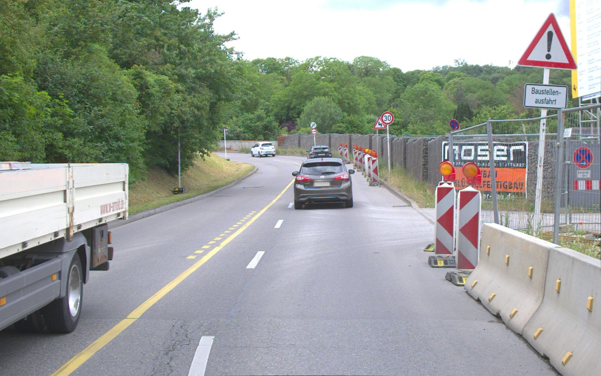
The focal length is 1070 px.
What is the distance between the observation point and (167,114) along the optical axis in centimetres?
3936

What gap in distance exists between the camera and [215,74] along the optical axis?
157 ft

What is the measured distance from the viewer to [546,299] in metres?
9.64

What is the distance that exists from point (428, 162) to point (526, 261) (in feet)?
99.5

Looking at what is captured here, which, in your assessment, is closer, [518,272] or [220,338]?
[220,338]

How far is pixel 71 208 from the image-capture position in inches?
344

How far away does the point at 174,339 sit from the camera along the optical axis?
31.3ft

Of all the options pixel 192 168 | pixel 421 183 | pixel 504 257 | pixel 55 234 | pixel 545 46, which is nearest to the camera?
pixel 55 234

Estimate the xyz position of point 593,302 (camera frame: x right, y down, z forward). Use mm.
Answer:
(2181, 868, 7915)

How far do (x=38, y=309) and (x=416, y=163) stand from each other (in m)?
39.5

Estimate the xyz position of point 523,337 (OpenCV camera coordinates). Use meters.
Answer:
(2.03, 1.38, 9.69)

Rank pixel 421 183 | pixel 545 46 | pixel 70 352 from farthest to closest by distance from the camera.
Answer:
pixel 421 183 → pixel 545 46 → pixel 70 352

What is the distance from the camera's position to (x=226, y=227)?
2471 centimetres

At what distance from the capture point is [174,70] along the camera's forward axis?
43104 millimetres

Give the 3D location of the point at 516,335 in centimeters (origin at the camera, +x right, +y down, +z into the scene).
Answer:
(200, 138, 985)

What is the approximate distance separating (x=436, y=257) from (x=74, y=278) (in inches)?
357

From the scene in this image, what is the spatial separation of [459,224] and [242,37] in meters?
34.3

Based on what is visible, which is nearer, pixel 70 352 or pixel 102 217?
pixel 70 352

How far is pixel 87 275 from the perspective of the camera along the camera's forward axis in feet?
32.4

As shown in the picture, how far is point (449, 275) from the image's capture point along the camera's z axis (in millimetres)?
14835

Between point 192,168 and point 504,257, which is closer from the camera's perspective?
point 504,257

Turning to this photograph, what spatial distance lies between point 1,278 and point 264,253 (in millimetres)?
10382

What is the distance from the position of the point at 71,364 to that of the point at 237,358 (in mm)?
1304
